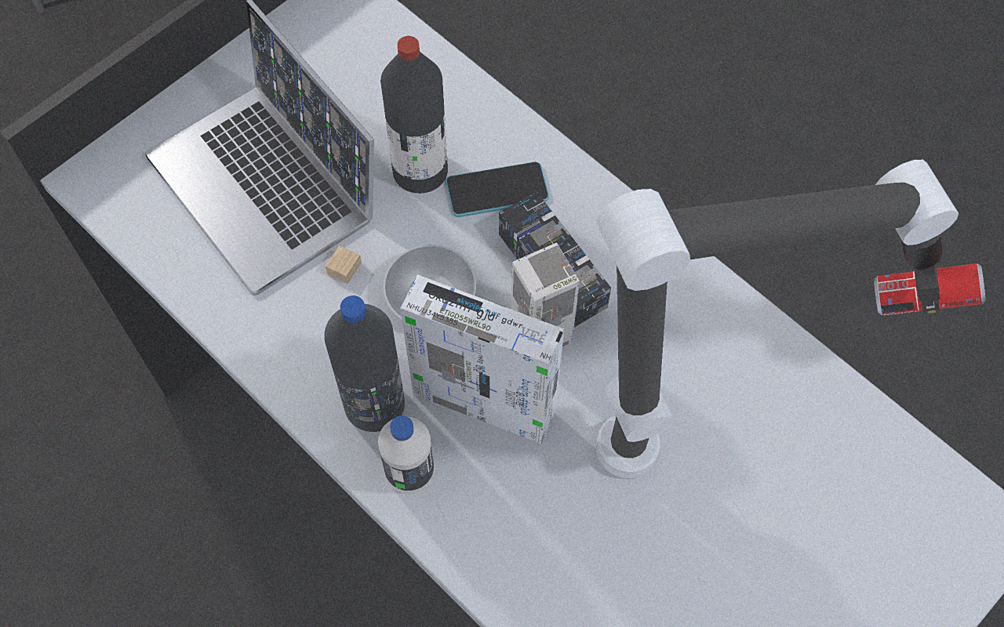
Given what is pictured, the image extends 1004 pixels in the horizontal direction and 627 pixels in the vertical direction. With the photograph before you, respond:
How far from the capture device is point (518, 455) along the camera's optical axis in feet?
5.75

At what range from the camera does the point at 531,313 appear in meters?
1.69

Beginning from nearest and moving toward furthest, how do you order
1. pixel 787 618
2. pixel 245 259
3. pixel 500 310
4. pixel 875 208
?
pixel 875 208 < pixel 500 310 < pixel 787 618 < pixel 245 259

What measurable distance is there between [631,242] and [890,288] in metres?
0.61

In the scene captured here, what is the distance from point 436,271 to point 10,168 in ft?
5.23

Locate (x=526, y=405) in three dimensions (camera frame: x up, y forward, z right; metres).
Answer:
(-0.123, 1.656, 0.033)

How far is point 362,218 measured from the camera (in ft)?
6.27

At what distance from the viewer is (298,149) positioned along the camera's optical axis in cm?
196.5

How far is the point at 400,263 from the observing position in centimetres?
185.4

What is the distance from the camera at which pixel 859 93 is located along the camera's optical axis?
3116 mm

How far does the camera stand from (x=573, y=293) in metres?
1.68

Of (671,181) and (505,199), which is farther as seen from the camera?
(671,181)

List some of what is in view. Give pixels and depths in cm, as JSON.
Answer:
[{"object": "box", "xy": [543, 230], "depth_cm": 184.0}, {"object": "bottle", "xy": [406, 454], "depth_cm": 161.1}]

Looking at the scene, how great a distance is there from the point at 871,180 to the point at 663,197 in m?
0.51

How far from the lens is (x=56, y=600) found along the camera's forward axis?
253.6 cm

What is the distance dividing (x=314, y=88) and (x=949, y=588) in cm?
113.2

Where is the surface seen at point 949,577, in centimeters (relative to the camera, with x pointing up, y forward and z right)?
(-35.8, 167.9, 60.6)

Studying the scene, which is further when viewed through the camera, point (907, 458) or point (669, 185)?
point (669, 185)
